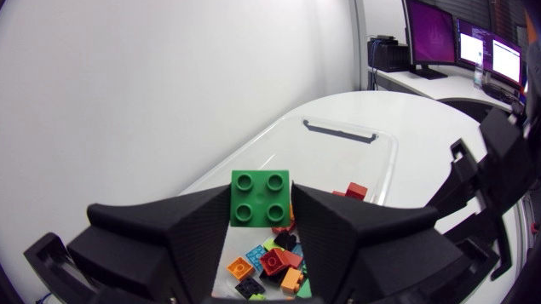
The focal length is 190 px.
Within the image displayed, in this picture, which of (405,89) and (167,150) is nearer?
(167,150)

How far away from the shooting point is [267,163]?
29.3 centimetres

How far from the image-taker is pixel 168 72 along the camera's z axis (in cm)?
36.6

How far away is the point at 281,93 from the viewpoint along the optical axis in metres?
0.72

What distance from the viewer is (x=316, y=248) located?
0.07m

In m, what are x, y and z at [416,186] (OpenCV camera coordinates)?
(0.332, 0.084, 0.344)

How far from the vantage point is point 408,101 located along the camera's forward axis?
0.69 meters

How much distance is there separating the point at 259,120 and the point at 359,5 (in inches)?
27.92

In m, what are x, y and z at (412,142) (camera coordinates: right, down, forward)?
(0.428, -0.019, 0.466)

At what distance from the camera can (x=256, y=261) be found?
0.28 metres

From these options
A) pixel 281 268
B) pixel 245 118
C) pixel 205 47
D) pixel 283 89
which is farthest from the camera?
pixel 283 89

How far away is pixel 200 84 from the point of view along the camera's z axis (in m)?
0.44

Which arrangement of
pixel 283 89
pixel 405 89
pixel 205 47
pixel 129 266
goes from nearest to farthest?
pixel 129 266 → pixel 205 47 → pixel 283 89 → pixel 405 89

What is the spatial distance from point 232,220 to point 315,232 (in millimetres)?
47

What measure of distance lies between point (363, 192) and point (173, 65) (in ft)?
1.50

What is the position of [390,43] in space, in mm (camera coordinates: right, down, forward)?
(854, -736, 997)

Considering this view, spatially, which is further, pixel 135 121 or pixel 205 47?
pixel 205 47

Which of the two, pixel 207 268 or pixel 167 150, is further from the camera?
pixel 167 150

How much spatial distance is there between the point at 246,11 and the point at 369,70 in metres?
1.09

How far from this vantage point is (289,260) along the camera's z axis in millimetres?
256

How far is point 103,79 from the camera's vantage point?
251 millimetres

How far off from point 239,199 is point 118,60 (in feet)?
1.27

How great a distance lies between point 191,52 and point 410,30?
1191 mm
